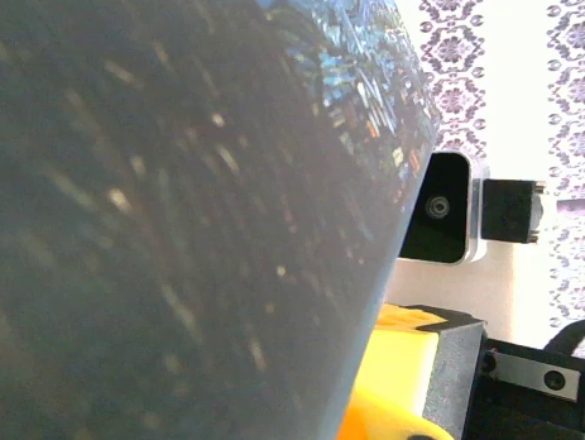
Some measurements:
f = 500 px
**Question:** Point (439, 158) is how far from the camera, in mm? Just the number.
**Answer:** 192

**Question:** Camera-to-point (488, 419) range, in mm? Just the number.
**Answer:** 167

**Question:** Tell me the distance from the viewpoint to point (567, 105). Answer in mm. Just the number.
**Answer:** 584

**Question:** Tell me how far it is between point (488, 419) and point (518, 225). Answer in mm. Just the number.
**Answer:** 67

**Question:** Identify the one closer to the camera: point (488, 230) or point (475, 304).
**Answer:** point (488, 230)

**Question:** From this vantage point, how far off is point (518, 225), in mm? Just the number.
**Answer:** 187

